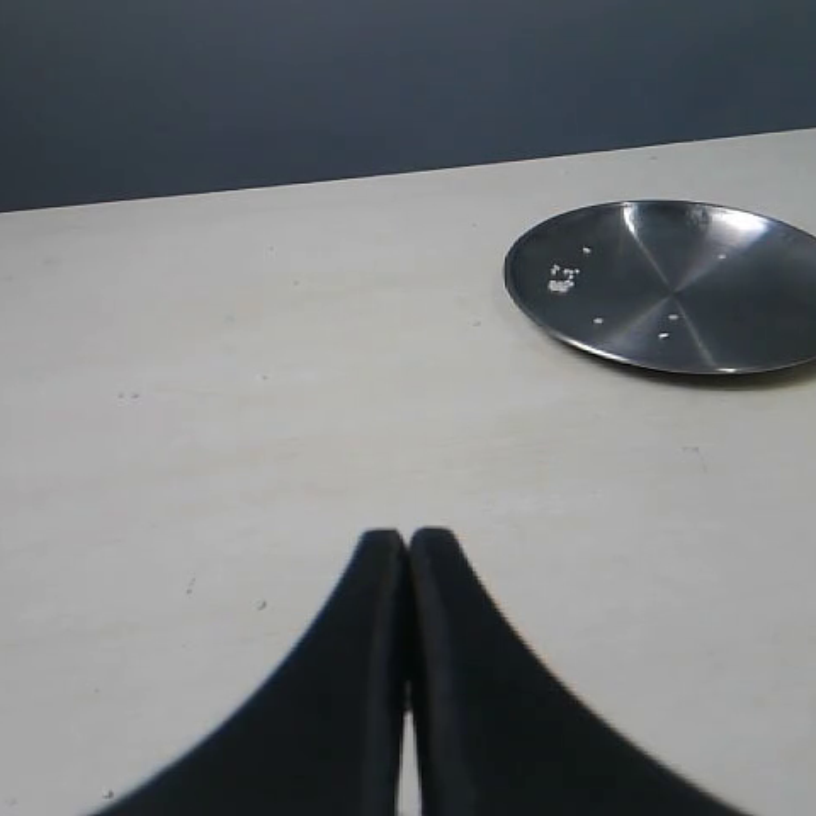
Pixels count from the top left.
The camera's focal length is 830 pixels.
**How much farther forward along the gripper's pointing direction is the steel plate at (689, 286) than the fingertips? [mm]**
The steel plate at (689, 286) lies ahead of the gripper tips, along the gripper axis, by 382 millimeters.

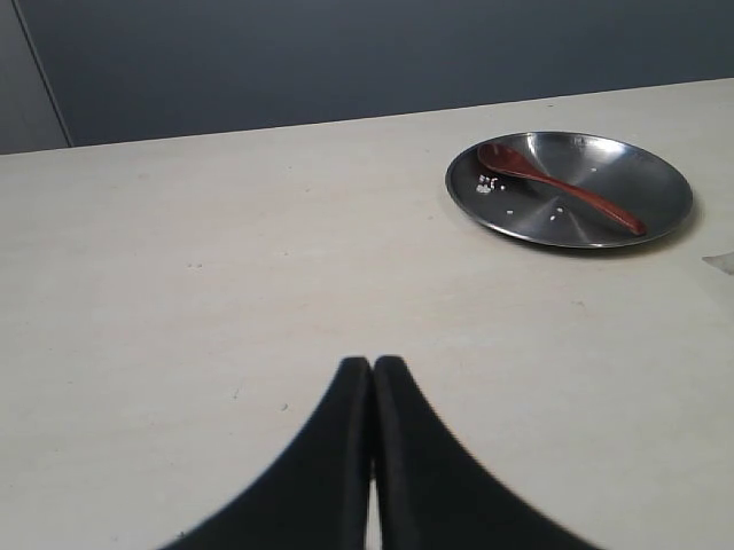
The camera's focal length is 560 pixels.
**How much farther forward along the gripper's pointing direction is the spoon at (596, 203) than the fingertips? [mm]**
The spoon at (596, 203) lies ahead of the gripper tips, along the gripper axis, by 339 millimeters.

